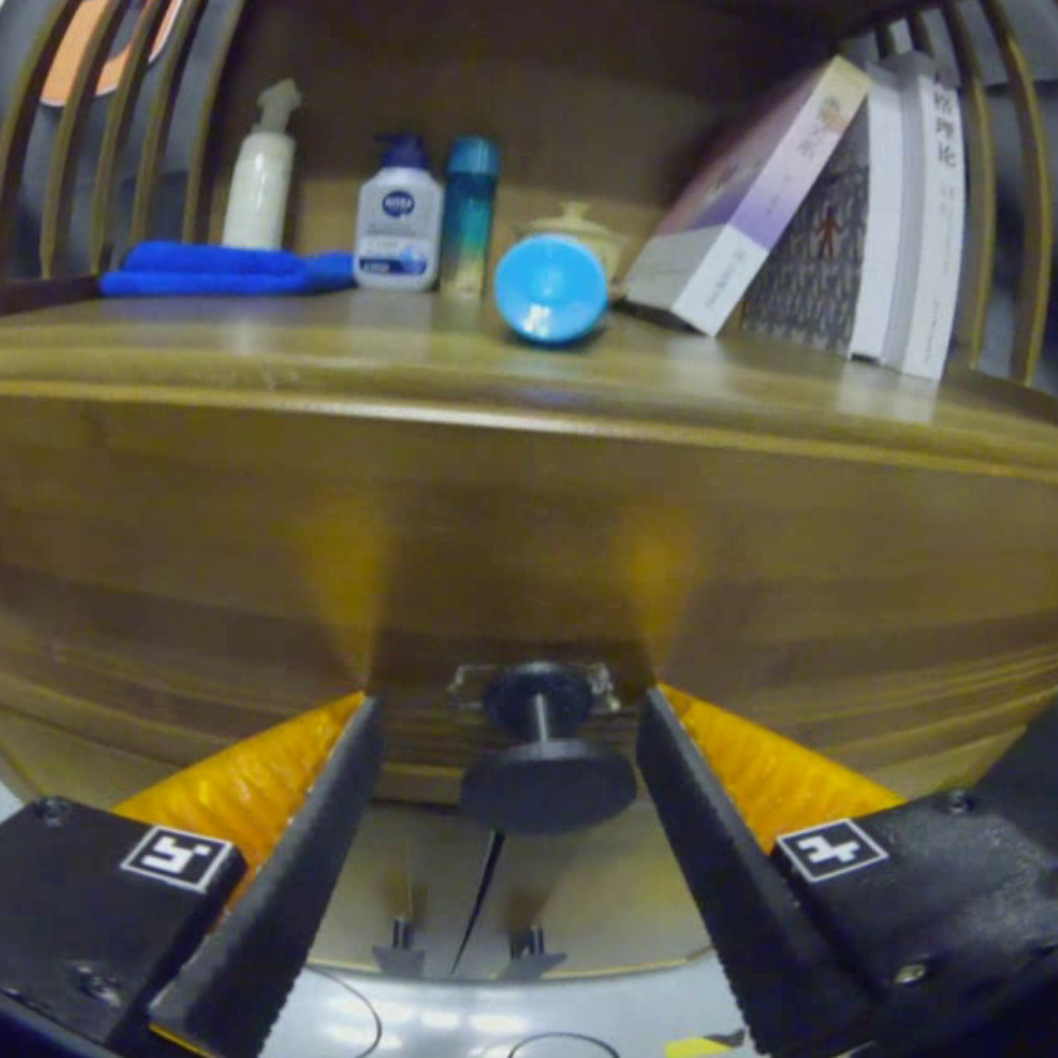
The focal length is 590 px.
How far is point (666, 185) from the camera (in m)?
0.426
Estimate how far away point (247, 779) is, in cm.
9.3
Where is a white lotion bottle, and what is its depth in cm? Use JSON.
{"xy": [399, 216], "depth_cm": 39.3}
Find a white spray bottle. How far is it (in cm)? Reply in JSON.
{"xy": [262, 172], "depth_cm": 36.3}
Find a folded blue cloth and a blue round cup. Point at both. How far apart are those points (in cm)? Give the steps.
Folded blue cloth: at (214, 262), depth ≈ 31.3 cm
Blue round cup: at (550, 285), depth ≈ 17.0 cm
Gap in the image plane ≈ 21.4 cm
Depth gap = 31.3 - 17.0 = 14.3 cm
Total distance = sqrt(gap in the image plane^2 + depth gap^2) = sqrt(21.4^2 + 14.3^2) = 25.7 cm
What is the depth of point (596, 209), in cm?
43.5
